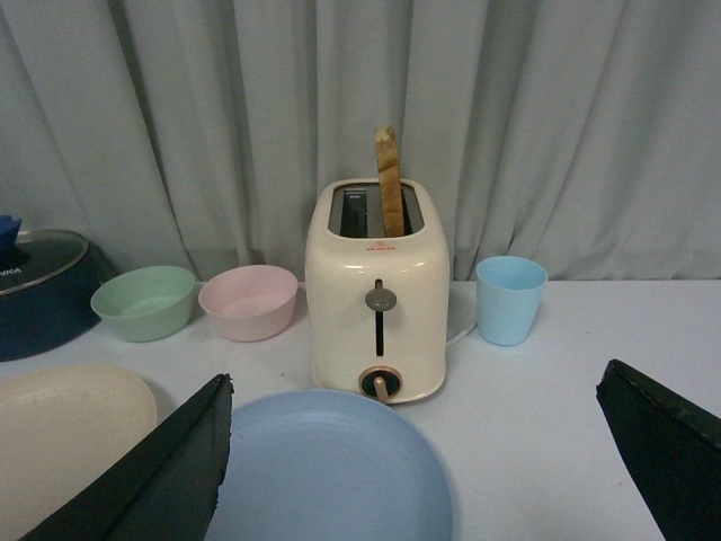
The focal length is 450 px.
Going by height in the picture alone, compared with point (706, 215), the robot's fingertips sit lower.
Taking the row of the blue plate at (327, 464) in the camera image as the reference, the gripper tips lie above it.
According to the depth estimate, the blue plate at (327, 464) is 37.4 cm from the camera.
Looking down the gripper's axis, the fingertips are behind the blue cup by 32.0 cm.
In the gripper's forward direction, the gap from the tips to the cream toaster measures 22.6 cm.
